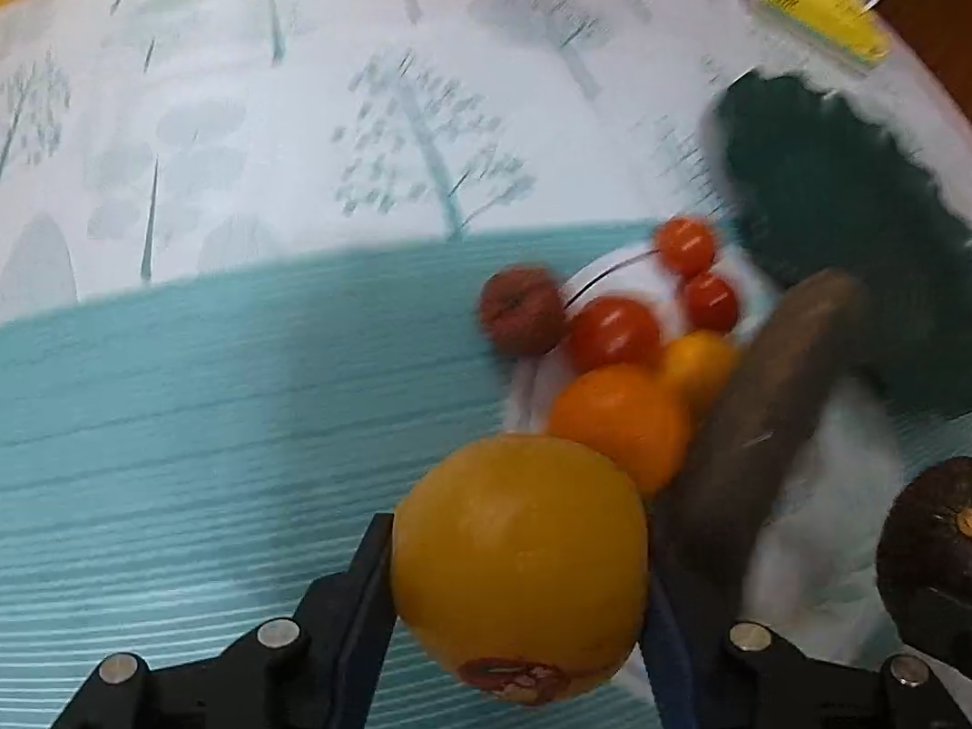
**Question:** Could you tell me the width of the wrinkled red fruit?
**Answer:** About 29 millimeters.

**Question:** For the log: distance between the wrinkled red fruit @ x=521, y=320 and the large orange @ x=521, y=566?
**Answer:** That's roughly 107 millimeters.

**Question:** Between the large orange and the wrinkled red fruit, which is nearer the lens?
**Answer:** The large orange, by the look of it.

